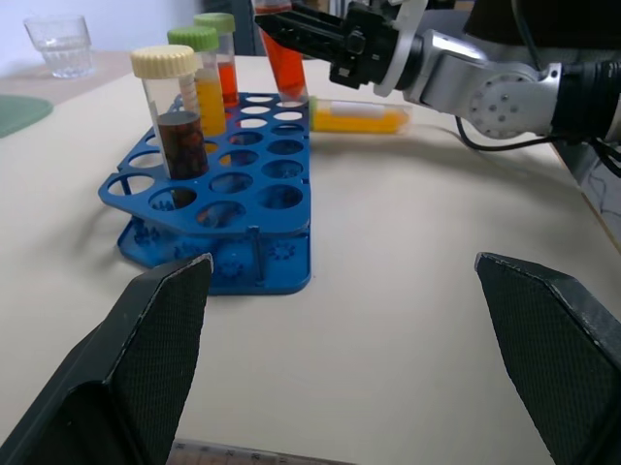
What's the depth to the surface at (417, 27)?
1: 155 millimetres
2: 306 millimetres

2

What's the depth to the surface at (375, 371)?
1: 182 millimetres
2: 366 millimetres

1

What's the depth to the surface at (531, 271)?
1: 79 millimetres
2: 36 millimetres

1

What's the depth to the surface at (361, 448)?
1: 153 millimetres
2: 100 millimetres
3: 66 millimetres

1

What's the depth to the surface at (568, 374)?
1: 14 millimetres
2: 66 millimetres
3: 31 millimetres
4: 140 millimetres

2

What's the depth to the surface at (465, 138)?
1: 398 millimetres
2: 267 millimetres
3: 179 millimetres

1

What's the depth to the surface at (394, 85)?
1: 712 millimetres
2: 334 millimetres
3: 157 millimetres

2

